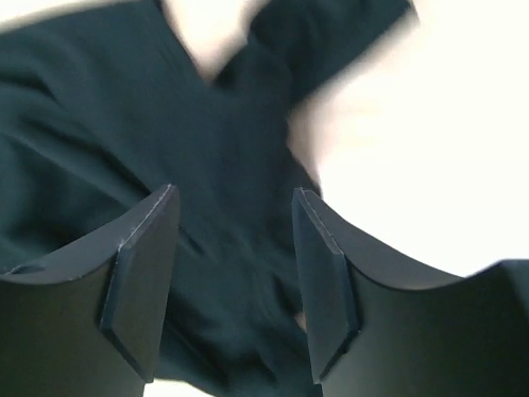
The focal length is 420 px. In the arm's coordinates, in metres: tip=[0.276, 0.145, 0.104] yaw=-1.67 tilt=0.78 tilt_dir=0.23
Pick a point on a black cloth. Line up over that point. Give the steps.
Black cloth: pixel (39, 128)
Spot straight below the gripper: (281, 158)
Error right in the picture ≈ -0.155 m
Error up in the picture ≈ 0.012 m
Picture right, in the arm's axes = (cos(yaw), sin(yaw)) = (cos(-1.67), sin(-1.67)) = (-0.099, -0.995)
Picture up, in the arm's axes = (-sin(yaw), cos(yaw)) = (0.995, -0.099)
Move = error right * picture right + error up * picture up = -0.155 * (-0.099, -0.995) + 0.012 * (0.995, -0.099) = (0.027, 0.153) m
Goal = tip + move = (0.276, 0.145) + (0.027, 0.153) = (0.303, 0.298) m
Distance to move = sqrt(0.027^2 + 0.153^2) = 0.155 m
Already lined up (within 0.02 m)? 0.155 >= 0.02, so no
